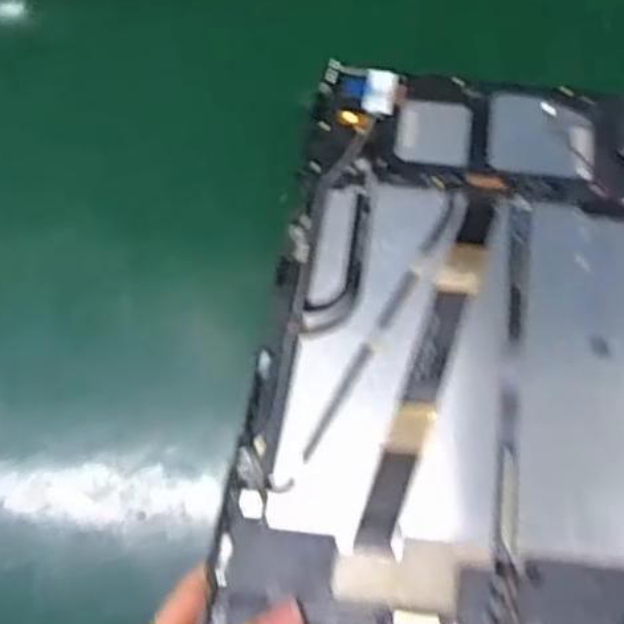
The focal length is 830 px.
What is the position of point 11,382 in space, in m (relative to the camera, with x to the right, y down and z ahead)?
(-0.117, 0.027, 0.347)

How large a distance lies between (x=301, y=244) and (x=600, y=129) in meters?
0.14

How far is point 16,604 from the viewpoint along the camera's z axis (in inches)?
12.48

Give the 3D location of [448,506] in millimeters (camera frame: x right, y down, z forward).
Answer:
(44, 62, 266)

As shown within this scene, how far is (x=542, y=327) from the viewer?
292 mm

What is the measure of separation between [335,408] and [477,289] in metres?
0.07

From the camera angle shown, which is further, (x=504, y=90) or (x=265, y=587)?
(x=504, y=90)

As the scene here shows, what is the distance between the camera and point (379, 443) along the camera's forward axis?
10.96 inches

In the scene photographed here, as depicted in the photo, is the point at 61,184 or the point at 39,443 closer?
the point at 39,443

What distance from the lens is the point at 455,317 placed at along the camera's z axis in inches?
11.64

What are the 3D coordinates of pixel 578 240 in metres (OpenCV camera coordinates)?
(0.102, -0.027, 0.308)

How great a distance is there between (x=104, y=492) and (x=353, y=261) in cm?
12.9

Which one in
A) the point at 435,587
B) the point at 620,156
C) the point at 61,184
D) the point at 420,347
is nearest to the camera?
the point at 435,587

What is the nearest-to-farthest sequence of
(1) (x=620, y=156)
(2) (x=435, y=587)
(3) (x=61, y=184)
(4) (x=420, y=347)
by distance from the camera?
(2) (x=435, y=587)
(4) (x=420, y=347)
(1) (x=620, y=156)
(3) (x=61, y=184)

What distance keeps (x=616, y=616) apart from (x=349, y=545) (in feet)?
0.27

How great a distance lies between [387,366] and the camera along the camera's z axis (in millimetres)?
290

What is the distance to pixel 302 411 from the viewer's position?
285mm

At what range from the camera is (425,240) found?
1.027 feet

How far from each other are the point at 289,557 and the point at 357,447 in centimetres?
4.1

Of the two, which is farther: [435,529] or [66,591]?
[66,591]

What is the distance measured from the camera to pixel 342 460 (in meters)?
0.28

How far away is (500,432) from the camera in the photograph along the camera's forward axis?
0.907 feet

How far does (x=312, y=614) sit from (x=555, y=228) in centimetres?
16.4
